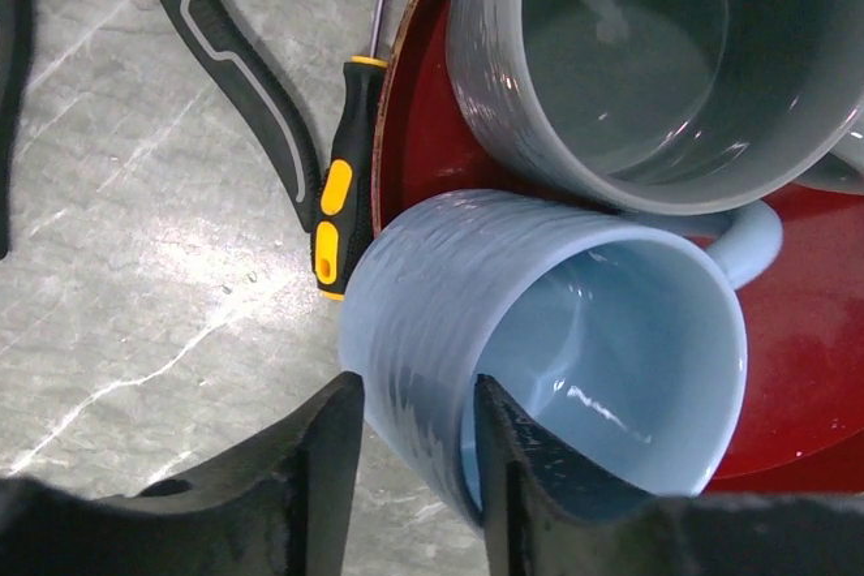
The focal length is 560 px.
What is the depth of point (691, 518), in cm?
3.3
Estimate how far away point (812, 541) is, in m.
0.03
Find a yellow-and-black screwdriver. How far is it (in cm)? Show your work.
Position in the image: (338, 240)
Edges: (330, 298), (380, 35)
Apparent span = √((380 − 330)² + (298 − 35)²) = 268 px
True span ≈ 9.4 cm
Distance = focal length × true span / apparent span = 560 × 9.4 / 268 = 19.6 cm
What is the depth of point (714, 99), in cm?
19.5
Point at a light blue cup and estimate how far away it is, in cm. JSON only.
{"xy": [549, 296], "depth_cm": 20.9}
